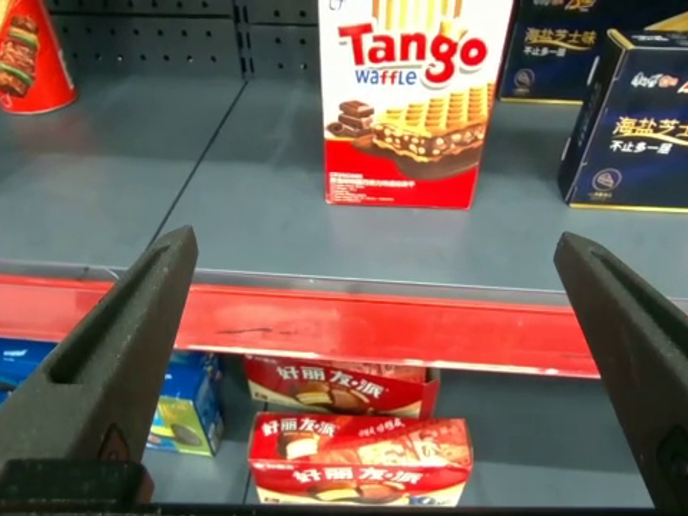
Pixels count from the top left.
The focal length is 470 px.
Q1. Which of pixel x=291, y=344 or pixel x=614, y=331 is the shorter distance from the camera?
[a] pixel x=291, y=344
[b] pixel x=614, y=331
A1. [b] pixel x=614, y=331

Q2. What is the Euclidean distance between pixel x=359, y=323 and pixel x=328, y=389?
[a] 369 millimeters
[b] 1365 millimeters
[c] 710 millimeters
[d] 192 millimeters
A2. [a] 369 millimeters

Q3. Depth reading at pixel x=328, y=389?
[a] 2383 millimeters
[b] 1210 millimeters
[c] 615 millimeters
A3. [c] 615 millimeters

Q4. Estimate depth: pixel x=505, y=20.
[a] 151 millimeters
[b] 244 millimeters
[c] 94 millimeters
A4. [b] 244 millimeters

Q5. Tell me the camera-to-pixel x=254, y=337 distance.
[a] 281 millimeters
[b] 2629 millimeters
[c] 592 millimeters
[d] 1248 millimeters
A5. [a] 281 millimeters

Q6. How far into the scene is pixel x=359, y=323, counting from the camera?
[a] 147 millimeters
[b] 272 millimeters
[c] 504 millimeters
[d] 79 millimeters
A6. [b] 272 millimeters

